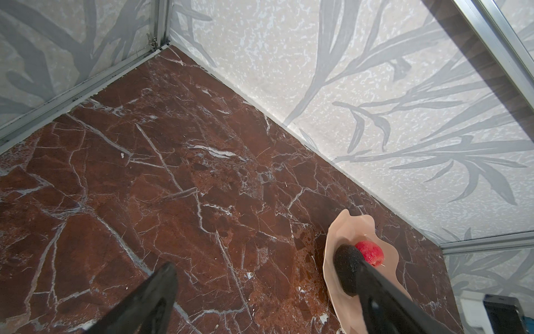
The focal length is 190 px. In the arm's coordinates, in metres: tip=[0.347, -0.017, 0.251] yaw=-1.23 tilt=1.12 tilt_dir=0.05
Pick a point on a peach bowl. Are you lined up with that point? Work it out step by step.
Peach bowl: at (351, 230)
Going straight down, the gripper lands at: (179, 286)
Error right in the picture ≈ 0.362 m
Error up in the picture ≈ 0.115 m
Picture right, in the arm's axes = (cos(yaw), sin(yaw)) = (cos(-1.23), sin(-1.23)) = (0.334, -0.942)
Picture up, in the arm's axes = (-sin(yaw), cos(yaw)) = (0.942, 0.334)
Move = error right × picture right + error up × picture up = 0.362 × (0.334, -0.942) + 0.115 × (0.942, 0.334) = (0.229, -0.303) m
Goal = tip + move = (0.347, -0.017) + (0.229, -0.303) = (0.576, -0.320) m
Length of the move = √(0.229² + (-0.303)²) = 0.380 m
Lined up (within 0.02 m)? 0.380 ≥ 0.02, so no
